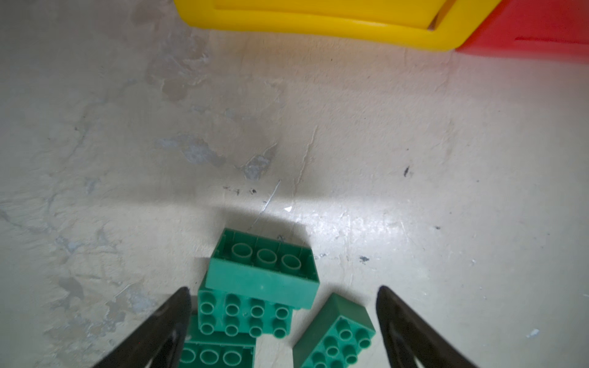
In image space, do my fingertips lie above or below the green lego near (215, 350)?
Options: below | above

above

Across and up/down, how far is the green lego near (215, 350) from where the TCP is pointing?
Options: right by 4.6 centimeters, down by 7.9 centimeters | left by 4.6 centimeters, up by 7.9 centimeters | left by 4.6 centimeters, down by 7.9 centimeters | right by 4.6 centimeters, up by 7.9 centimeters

left by 4.6 centimeters, down by 7.9 centimeters

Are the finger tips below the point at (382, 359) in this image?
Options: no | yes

no

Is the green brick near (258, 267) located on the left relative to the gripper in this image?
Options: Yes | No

Yes

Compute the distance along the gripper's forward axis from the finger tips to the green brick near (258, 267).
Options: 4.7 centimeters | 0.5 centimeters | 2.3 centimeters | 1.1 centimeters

2.3 centimeters

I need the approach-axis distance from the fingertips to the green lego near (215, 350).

1.8 centimeters

